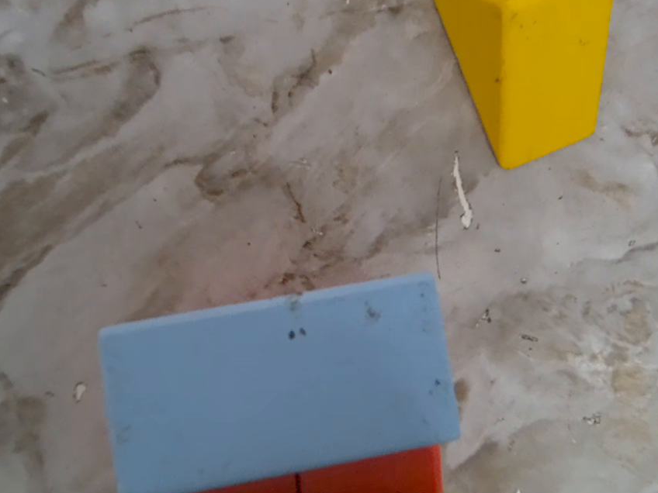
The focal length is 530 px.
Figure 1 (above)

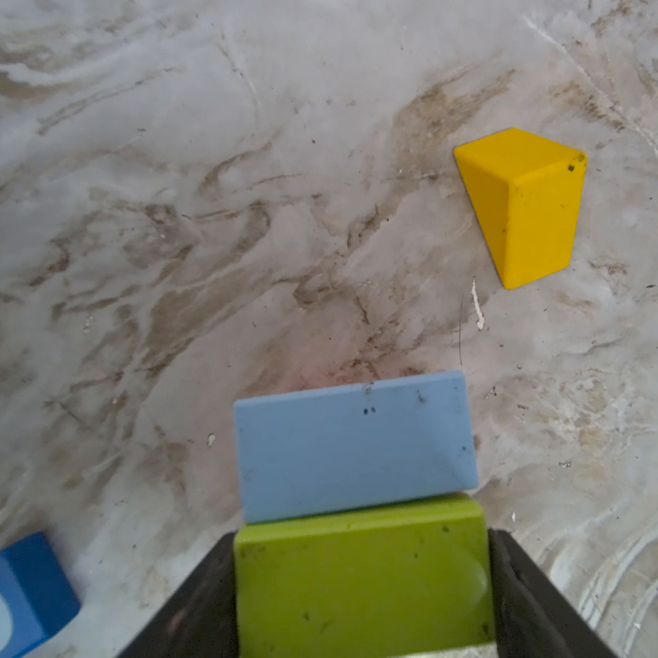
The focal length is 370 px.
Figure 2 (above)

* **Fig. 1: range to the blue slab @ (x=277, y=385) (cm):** 9.2
